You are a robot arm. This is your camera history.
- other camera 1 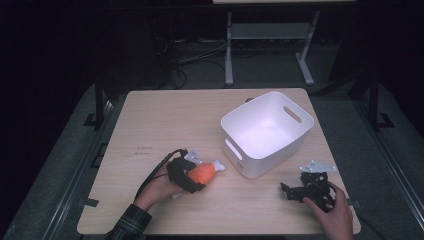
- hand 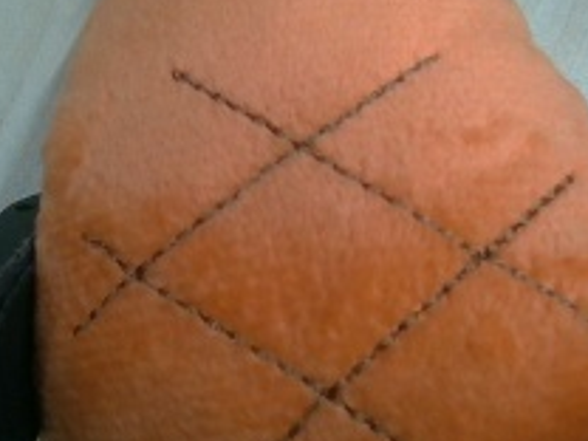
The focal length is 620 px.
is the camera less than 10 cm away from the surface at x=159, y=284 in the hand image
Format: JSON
{"result": true}
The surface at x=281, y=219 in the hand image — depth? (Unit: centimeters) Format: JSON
{"result_cm": 6.2}
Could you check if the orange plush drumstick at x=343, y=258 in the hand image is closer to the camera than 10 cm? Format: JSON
{"result": true}
